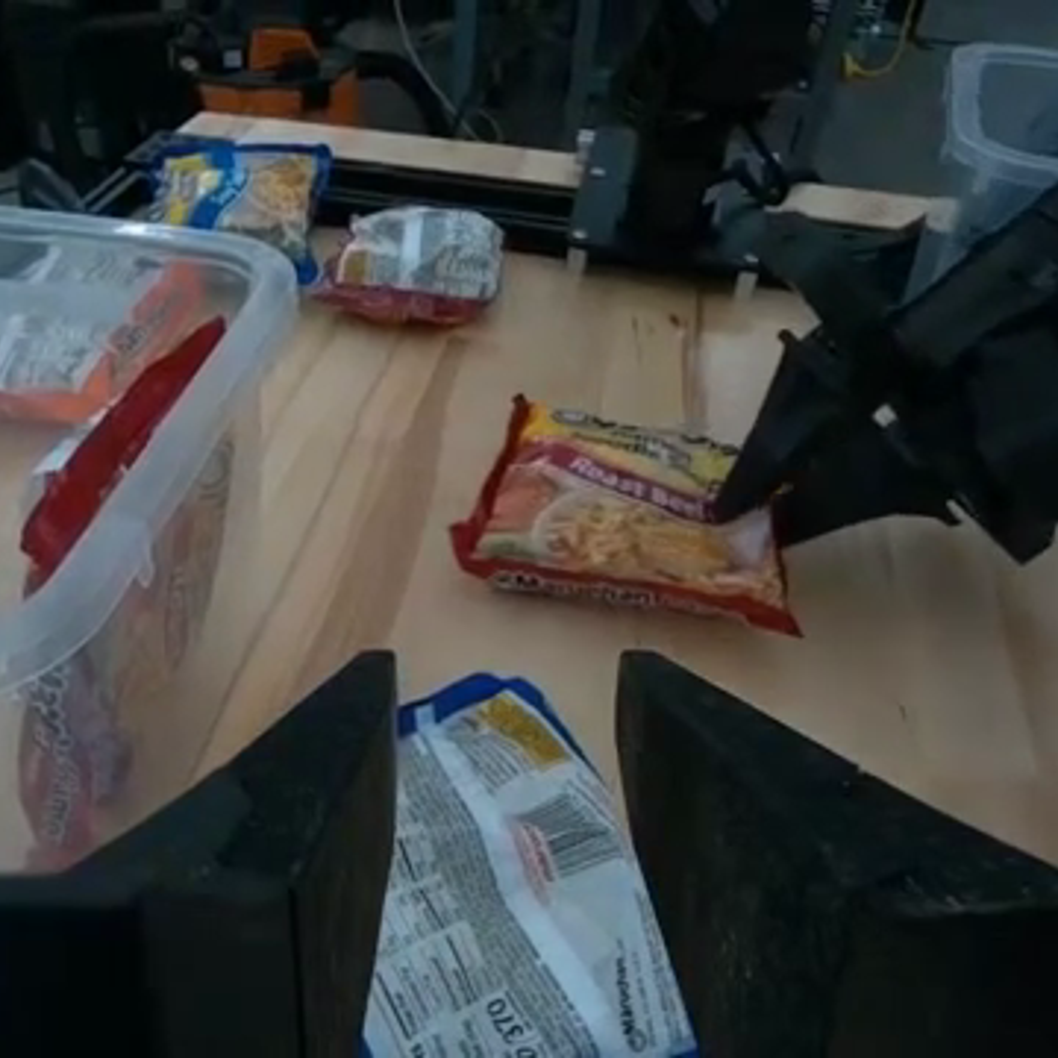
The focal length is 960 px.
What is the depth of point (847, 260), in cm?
32.0
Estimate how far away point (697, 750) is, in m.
0.081
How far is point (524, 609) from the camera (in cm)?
39.3
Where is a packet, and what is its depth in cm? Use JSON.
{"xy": [589, 527], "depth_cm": 38.3}
